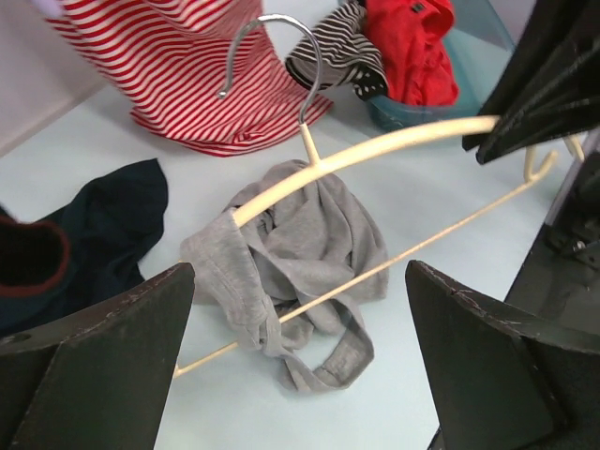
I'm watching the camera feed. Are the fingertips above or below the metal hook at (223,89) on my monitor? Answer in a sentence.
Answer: The fingertips appear below the metal hook at (223,89) in the shot.
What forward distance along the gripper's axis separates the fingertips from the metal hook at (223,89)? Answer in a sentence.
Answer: The remaining forward travel before the fingers are even with the metal hook at (223,89) is 39.4 cm.
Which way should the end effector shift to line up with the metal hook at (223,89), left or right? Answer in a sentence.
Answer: Relative to the end effector, the metal hook at (223,89) falls on the left.
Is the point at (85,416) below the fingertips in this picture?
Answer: Yes.
